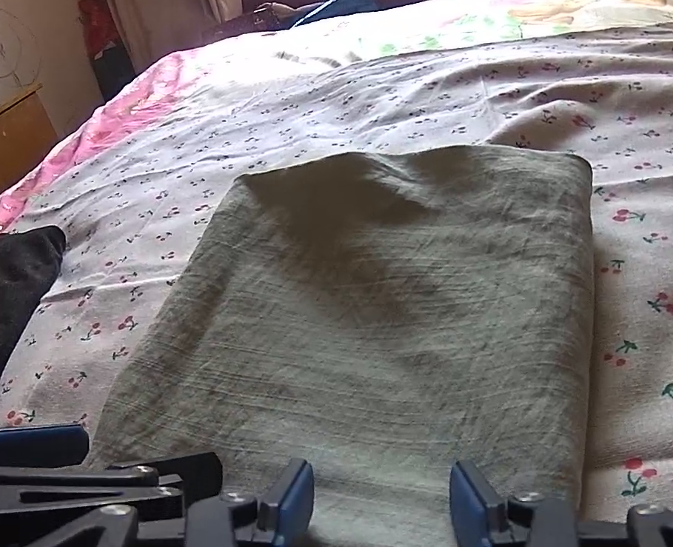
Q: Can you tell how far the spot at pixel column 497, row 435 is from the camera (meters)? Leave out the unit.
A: 0.160
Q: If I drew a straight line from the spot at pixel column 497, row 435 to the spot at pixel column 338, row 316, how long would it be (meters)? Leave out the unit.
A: 0.094
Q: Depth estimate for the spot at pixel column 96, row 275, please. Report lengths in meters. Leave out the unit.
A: 0.393
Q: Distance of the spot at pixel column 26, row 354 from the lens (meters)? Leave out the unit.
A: 0.331
